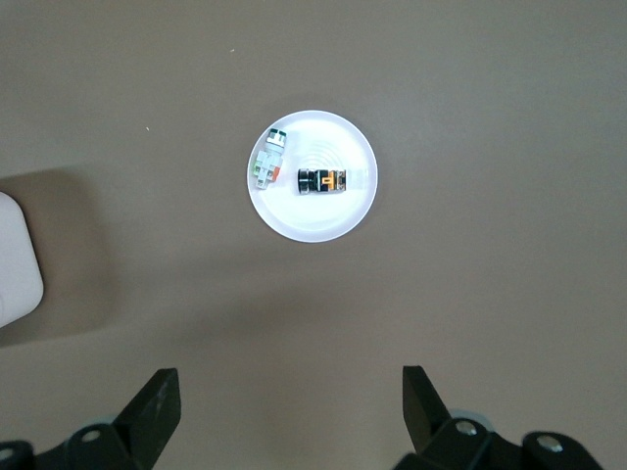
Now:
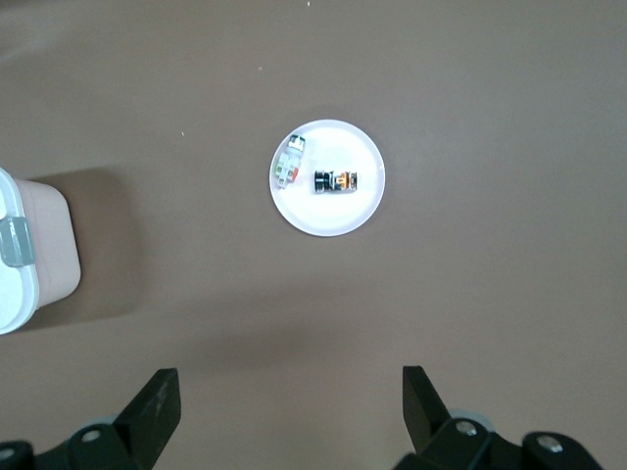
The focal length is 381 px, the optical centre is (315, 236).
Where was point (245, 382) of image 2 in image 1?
[230, 399]
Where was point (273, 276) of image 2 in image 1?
[256, 286]
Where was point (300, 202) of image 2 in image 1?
[282, 204]
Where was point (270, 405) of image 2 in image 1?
[258, 422]
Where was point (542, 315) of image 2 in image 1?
[550, 323]
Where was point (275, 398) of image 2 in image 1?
[263, 414]
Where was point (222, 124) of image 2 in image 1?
[192, 117]
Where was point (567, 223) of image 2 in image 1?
[581, 222]
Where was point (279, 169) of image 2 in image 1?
[257, 169]
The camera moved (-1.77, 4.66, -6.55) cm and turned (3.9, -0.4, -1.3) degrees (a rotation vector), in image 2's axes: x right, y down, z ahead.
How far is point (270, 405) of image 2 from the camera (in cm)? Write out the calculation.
Same point in image 1: (258, 422)
Lens distortion: small
Without the rotation = (258, 422) rotated by (-3.9, 0.4, 1.3) degrees = (254, 454)
Parallax in y = 454 - 405 = 49 px
Pixels from centre = 454 - 236 = 218 px
Depth = (focal length × move down - pixels from centre × move ahead) / parallax = (381 × 4.66 - 218 × (-6.55)) / 49 = (1775.46 - (-1427.9)) / 49 = 3203.36 / 49 = 65.4 cm
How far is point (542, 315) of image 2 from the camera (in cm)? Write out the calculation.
Same point in image 1: (550, 323)
Lens distortion: small
Without the rotation = (550, 323) rotated by (-3.9, 0.4, 1.3) degrees = (556, 357)
Parallax in y = 357 - 315 = 42 px
Pixels from centre = 357 - 236 = 121 px
Depth = (focal length × move down - pixels from centre × move ahead) / parallax = (381 × 4.66 - 121 × (-6.55)) / 42 = (1775.46 - (-792.55)) / 42 = 2568.01 / 42 = 61.1 cm
